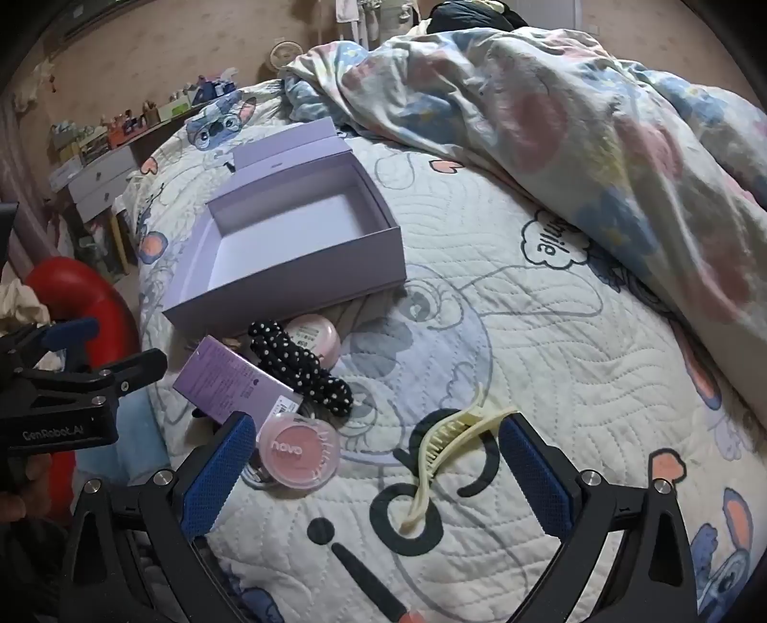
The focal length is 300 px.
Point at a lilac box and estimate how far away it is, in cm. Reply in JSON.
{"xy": [299, 232], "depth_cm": 33.8}
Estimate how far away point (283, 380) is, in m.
0.202
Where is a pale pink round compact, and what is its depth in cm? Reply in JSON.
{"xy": [299, 451], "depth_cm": 17.5}
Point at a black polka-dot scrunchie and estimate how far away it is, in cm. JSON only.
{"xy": [291, 364], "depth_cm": 20.1}
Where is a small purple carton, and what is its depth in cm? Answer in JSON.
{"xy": [219, 381], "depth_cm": 18.6}
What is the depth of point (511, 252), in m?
0.288
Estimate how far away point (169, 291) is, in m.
0.228
